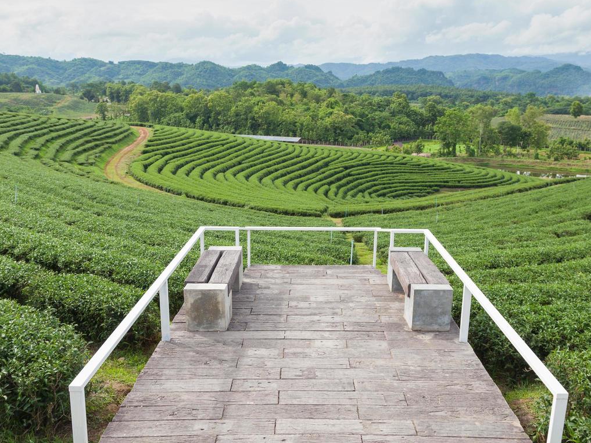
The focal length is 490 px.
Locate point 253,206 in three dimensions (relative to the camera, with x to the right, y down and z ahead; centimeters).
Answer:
(-273, -99, 3243)

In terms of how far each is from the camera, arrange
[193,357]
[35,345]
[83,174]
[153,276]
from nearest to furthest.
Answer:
1. [35,345]
2. [193,357]
3. [153,276]
4. [83,174]

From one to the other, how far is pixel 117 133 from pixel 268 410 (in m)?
65.0

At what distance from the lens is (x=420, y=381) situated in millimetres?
4891

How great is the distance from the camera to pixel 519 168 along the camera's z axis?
249 ft

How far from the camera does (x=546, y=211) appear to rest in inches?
949

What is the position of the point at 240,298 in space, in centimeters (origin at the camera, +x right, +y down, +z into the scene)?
(-80, 113, 713)

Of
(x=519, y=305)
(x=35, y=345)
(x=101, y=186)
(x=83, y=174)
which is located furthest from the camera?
(x=83, y=174)

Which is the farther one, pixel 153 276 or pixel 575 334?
pixel 153 276

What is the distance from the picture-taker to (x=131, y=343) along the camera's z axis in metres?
6.31

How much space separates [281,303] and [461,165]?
63.8 m

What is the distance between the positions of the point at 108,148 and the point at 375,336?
2215 inches

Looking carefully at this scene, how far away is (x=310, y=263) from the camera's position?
12.3 metres

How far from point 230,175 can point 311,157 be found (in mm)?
15319

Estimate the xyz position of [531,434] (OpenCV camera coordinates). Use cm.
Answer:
(217, 196, 433)

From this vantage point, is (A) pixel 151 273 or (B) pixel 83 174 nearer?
(A) pixel 151 273

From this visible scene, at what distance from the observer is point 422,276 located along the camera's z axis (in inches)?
250

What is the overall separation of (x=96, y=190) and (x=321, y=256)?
16.1 meters

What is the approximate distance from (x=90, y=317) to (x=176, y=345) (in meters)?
1.56

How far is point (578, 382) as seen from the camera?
4318 mm

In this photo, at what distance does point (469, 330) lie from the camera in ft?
19.9

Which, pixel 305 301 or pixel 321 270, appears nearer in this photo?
pixel 305 301

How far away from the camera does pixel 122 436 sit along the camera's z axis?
4108 mm
